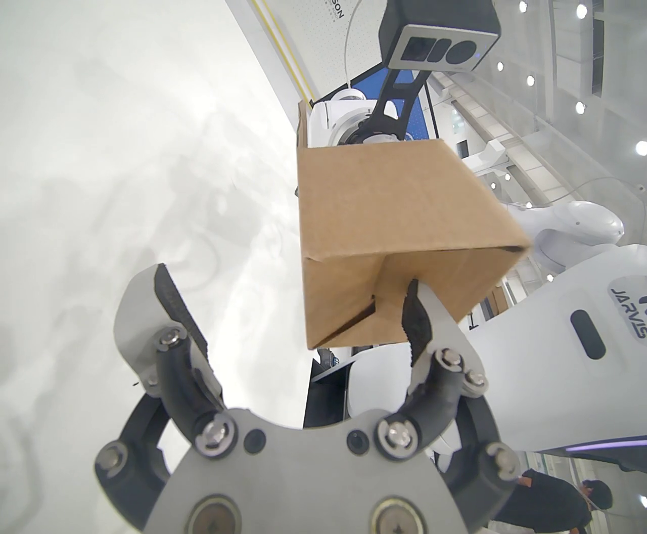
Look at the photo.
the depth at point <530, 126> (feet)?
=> 13.2
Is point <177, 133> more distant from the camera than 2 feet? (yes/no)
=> no
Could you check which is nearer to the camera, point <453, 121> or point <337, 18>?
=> point <337, 18>
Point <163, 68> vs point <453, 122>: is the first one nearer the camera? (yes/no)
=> yes
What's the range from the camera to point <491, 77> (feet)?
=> 14.8
